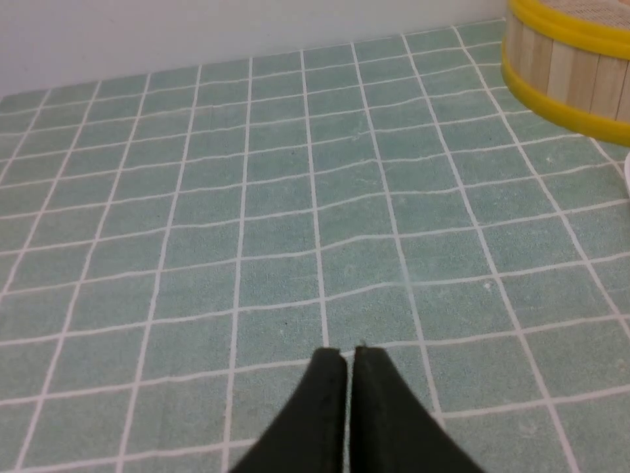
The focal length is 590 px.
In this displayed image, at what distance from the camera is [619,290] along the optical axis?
29.6 centimetres

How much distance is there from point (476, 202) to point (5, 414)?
0.923 feet

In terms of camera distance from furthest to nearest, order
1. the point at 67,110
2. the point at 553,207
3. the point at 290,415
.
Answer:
the point at 67,110 → the point at 553,207 → the point at 290,415

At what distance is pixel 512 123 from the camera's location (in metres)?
0.425

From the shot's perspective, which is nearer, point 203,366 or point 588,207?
point 203,366

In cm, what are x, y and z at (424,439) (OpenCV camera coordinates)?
(1.5, 2.8, 8.0)

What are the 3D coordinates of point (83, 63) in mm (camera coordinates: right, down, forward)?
(-215, -161, 563)

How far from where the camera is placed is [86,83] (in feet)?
1.884

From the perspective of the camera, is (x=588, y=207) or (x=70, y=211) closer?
(x=588, y=207)

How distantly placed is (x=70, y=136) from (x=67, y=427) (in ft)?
0.948

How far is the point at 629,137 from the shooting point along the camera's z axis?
379 mm

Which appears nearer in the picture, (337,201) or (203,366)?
(203,366)

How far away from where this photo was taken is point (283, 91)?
511 mm

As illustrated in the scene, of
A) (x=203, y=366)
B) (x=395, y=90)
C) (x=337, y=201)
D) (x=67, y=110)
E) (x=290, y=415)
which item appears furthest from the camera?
(x=67, y=110)

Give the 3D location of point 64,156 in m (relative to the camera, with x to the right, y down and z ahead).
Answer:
(-0.198, -0.064, 0.480)

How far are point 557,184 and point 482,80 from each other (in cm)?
14.8

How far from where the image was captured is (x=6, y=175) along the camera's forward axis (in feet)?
1.540

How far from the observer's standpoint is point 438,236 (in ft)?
1.135

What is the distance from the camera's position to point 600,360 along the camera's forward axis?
267 mm

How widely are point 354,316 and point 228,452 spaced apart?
9.2 centimetres

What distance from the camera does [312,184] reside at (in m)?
0.403

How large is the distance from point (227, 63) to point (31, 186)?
0.213 m

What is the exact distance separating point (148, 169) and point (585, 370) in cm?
32.6
